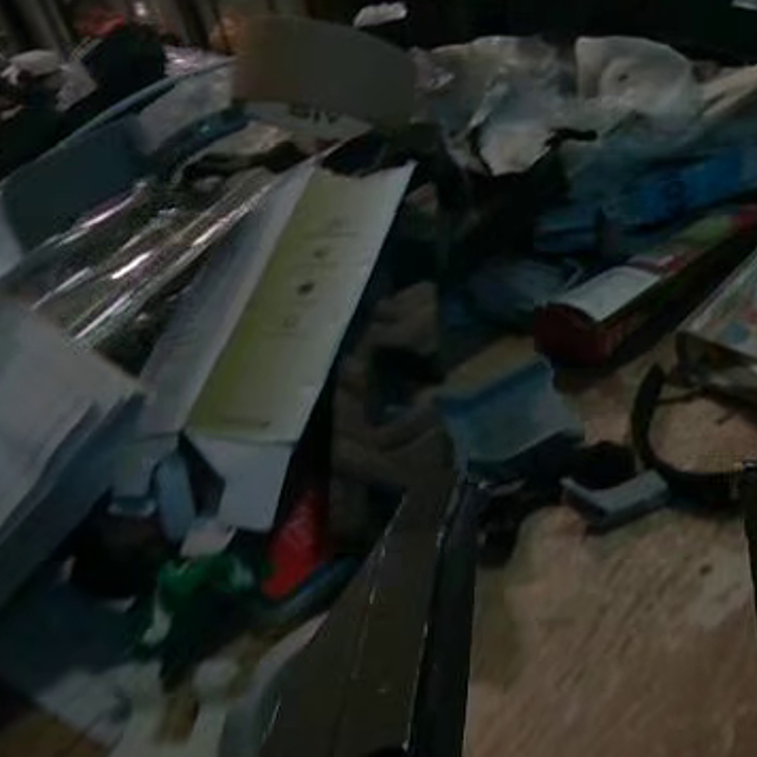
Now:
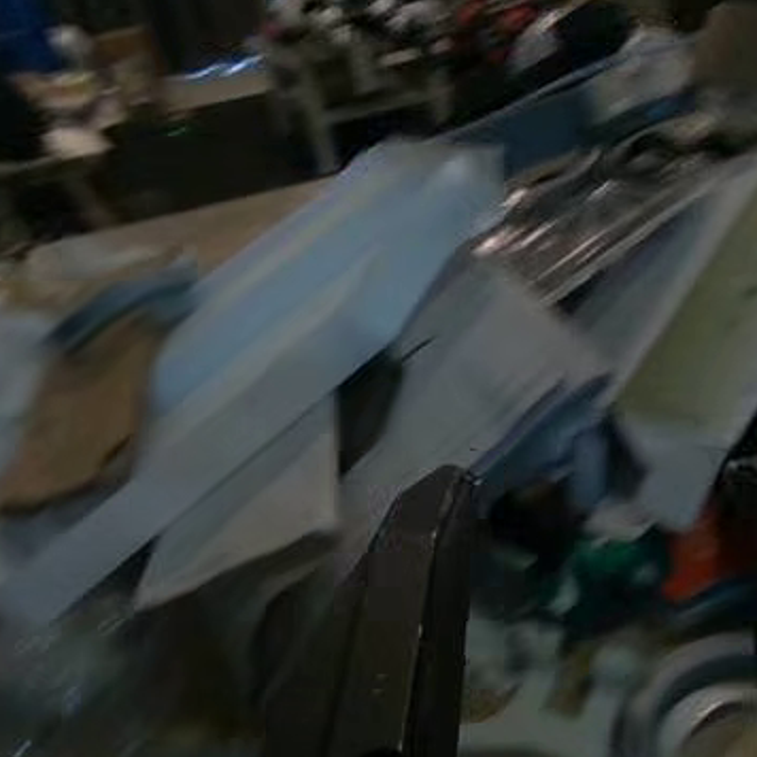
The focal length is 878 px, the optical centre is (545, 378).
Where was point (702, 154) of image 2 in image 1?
[262, 166]
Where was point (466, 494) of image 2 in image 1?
on the gripper
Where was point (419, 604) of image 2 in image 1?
on the gripper
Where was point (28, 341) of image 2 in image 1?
out of view
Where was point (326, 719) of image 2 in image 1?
on the gripper
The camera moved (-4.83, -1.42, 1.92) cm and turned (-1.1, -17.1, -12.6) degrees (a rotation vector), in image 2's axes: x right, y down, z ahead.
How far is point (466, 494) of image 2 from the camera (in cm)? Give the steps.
Match in image 1: it moves with the camera, so can't triangulate
Depth by eye ≈ 10.2 cm
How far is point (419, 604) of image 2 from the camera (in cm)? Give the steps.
Match in image 1: it moves with the camera, so can't triangulate
Depth by eye ≈ 7.7 cm
